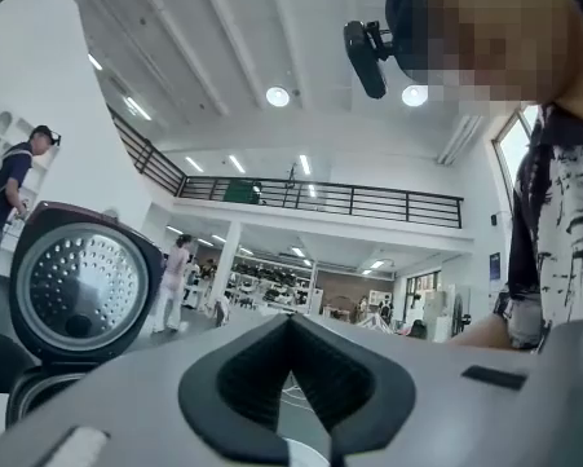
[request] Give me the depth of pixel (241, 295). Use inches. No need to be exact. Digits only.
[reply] 176
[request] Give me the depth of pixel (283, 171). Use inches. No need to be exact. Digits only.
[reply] 292
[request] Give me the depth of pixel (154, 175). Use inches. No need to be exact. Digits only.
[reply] 180
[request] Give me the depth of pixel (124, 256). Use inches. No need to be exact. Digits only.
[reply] 11
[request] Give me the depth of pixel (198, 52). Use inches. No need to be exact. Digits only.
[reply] 151
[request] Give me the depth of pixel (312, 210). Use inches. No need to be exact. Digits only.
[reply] 169
